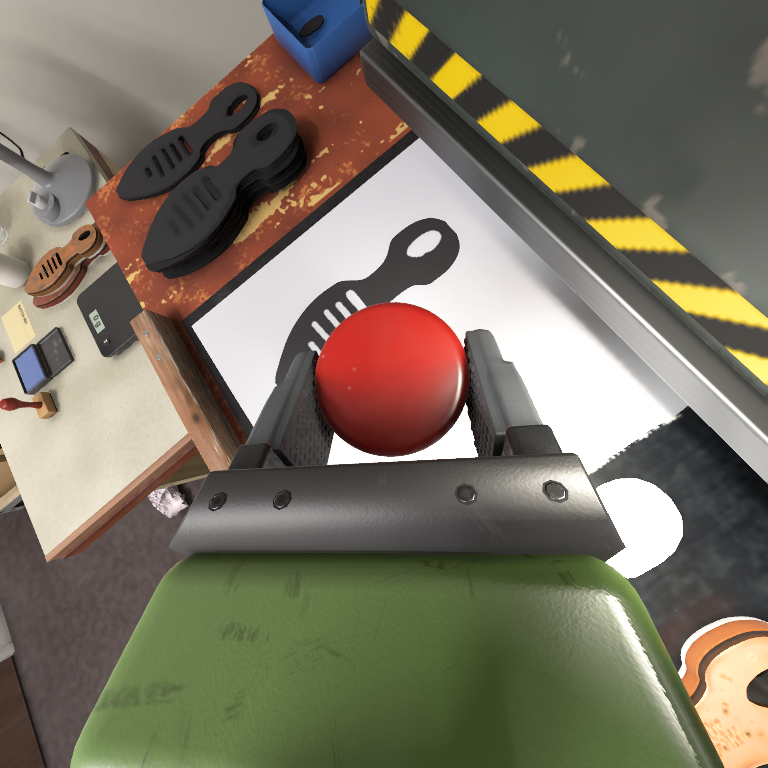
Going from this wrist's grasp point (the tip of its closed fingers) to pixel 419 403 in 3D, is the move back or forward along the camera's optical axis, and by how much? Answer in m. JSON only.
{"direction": "back", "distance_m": 0.027}

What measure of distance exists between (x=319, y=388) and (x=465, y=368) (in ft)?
0.19

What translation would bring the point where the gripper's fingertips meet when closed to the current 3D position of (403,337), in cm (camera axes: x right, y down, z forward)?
(0.3, -1.3, -2.3)

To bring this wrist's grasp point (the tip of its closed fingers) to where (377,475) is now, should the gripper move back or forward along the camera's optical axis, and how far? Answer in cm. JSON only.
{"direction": "back", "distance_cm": 6.5}

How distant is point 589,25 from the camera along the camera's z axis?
11.0 cm

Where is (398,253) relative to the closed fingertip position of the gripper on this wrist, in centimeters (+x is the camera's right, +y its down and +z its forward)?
(1.1, -14.1, 17.4)

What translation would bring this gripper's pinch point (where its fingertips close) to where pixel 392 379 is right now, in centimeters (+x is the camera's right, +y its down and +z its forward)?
(-0.2, 0.4, -2.4)

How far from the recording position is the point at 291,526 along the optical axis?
6.1 cm

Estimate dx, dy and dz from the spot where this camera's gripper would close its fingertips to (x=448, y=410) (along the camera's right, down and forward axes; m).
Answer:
(0.019, 0.016, -0.029)

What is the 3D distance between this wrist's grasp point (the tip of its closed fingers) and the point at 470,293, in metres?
0.20

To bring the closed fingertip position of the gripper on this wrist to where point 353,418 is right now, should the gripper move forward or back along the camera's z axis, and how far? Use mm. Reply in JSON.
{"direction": "back", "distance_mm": 23}

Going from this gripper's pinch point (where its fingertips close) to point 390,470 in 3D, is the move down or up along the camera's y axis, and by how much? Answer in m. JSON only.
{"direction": "down", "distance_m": 0.027}

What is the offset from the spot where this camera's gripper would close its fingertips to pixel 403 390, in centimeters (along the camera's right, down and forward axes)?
(0.3, 0.8, -2.6)

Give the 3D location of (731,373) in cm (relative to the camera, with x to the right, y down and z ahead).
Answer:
(19.7, -0.6, 15.4)

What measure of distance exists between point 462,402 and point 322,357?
5.9cm

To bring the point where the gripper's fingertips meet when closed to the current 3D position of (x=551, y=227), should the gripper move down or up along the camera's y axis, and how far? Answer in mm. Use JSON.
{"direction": "up", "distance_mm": 99}

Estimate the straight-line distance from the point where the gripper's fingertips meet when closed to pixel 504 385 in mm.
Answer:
56

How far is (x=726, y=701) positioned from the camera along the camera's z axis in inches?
7.73

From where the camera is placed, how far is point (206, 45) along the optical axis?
2.873 feet

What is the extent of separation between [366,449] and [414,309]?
5.9 cm
